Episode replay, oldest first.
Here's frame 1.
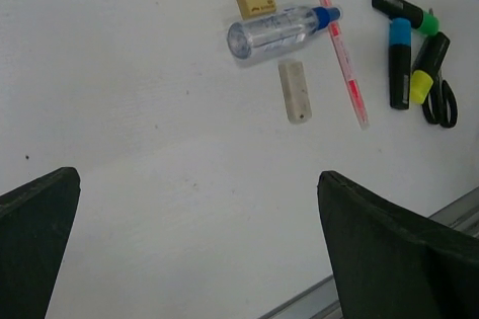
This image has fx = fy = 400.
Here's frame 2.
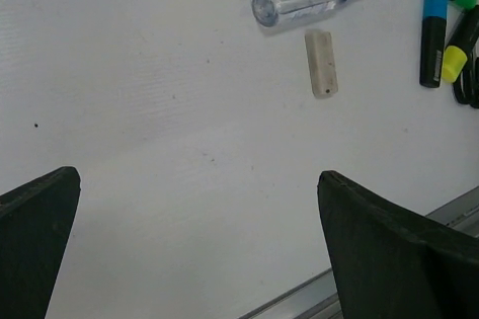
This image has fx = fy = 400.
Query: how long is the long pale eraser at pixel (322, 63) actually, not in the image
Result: Probably 5.8 cm.
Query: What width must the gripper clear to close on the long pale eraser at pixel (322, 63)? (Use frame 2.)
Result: 2.2 cm wide.
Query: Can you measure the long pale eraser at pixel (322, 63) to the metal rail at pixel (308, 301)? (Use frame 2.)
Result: ~20.2 cm
